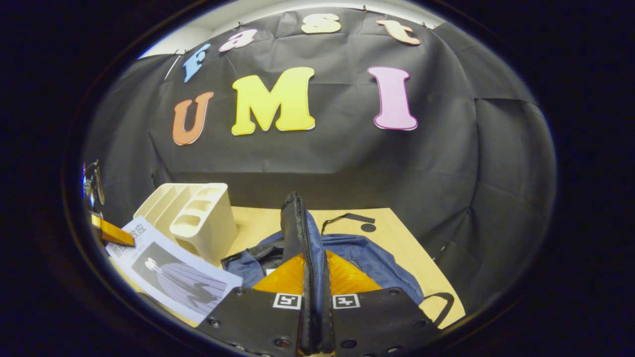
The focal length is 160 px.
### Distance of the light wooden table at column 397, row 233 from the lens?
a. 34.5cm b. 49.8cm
b. 49.8cm

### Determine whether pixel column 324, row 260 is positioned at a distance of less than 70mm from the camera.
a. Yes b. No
b. No

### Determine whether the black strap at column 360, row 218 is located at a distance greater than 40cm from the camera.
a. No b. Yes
b. Yes

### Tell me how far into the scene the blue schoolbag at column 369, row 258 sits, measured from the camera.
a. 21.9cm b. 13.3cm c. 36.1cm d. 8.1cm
c. 36.1cm

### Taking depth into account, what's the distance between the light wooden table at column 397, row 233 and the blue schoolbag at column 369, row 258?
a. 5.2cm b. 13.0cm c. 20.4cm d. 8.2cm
c. 20.4cm

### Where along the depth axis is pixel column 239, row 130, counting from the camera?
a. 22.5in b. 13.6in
a. 22.5in

